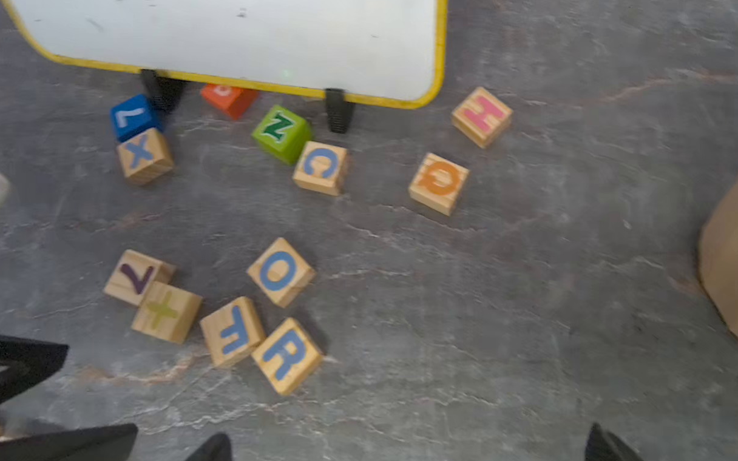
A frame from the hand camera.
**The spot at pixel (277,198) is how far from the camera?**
about 0.300 metres

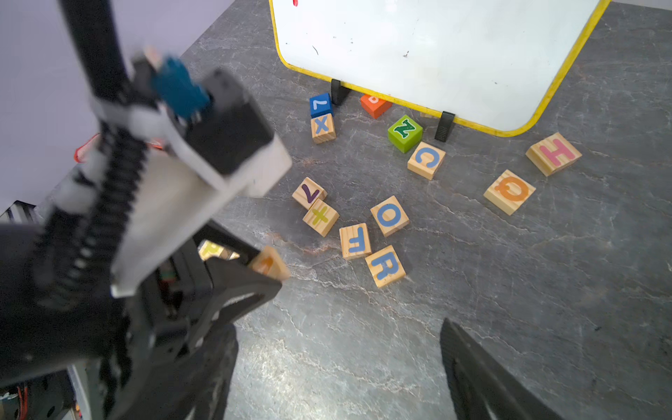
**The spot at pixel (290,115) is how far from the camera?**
about 0.349 metres

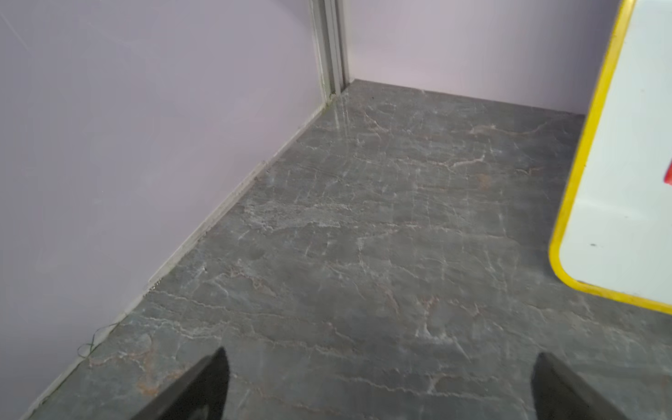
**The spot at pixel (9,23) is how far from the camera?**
about 0.194 metres

